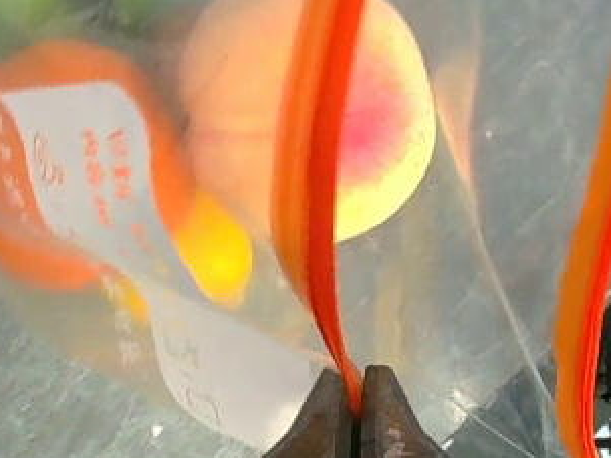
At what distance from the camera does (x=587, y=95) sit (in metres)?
0.512

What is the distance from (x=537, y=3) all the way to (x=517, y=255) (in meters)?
0.156

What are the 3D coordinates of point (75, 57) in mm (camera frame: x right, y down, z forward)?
(-93, -69, 331)

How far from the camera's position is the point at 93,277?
348 mm

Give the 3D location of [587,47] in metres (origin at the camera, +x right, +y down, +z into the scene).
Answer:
(0.185, -0.119, 0.507)

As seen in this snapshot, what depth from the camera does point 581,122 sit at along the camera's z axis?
511mm

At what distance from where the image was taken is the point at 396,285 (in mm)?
444

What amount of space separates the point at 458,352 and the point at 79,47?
0.276m

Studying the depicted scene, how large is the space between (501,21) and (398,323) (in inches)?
7.44

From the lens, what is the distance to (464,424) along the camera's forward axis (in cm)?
48.0

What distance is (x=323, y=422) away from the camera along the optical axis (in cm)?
10.6

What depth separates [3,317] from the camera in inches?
13.25

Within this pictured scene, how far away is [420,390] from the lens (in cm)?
46.0

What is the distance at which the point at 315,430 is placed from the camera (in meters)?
0.103

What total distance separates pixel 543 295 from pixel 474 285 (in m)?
0.064

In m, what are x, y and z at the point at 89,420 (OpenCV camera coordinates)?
(-0.097, 0.087, 0.360)
